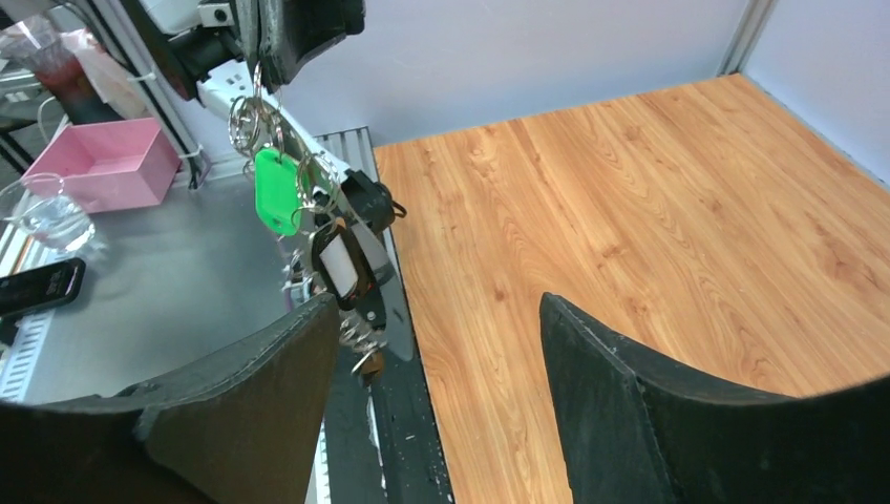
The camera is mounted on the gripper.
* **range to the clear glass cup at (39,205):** 64.7 cm
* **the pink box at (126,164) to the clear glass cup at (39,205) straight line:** 16.5 cm
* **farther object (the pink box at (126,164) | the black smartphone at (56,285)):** The pink box
